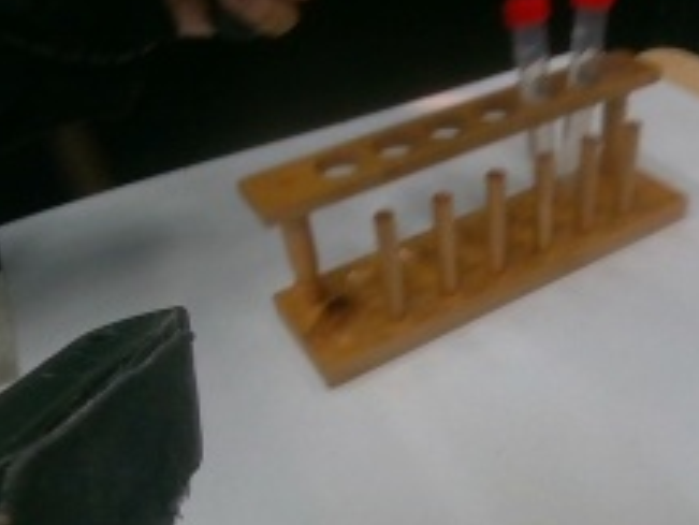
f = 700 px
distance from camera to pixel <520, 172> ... 0.47 meters
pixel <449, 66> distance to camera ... 1.38 meters
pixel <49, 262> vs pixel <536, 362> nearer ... pixel <536, 362>
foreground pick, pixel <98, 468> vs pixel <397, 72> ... pixel <98, 468>
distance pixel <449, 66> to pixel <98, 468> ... 1.39 meters
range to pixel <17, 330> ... 0.42 meters
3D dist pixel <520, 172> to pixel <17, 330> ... 0.32 meters
